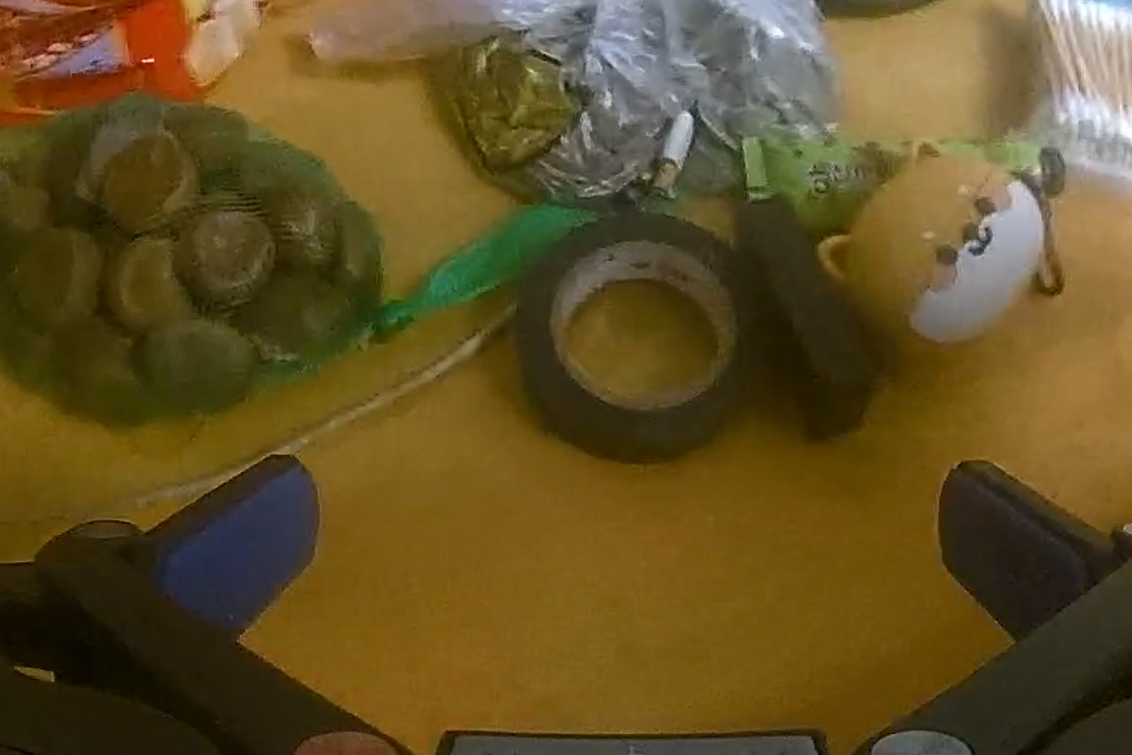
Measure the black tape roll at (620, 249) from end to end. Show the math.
Physical size: about 7.0 cm
Endpoints: (635, 214), (635, 462)
Apparent size = 462 - 214 = 248 px
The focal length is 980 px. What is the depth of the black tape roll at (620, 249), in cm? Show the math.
Distance = focal length * physical size / apparent size = 980 * 7.0 / 248 = 27.7 cm
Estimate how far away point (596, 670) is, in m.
0.228
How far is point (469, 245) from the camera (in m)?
0.290
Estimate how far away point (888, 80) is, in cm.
33.8
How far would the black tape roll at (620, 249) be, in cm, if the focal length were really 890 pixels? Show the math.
Distance = focal length * physical size / apparent size = 890 * 7.0 / 248 = 25.1 cm
